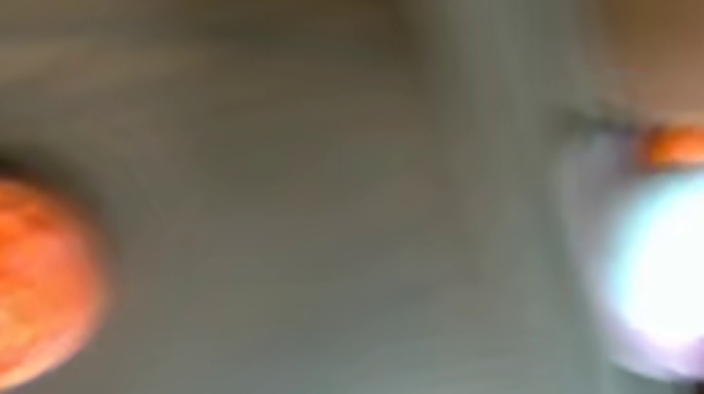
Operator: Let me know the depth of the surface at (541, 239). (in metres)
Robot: 0.250m
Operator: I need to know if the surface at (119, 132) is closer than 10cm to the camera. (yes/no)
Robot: no
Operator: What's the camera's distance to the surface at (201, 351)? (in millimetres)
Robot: 248mm
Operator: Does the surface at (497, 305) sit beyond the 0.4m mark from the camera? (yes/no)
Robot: no
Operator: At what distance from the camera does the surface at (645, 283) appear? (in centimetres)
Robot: 18.4cm
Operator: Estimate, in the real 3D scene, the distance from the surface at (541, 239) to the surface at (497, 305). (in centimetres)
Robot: 2.2cm
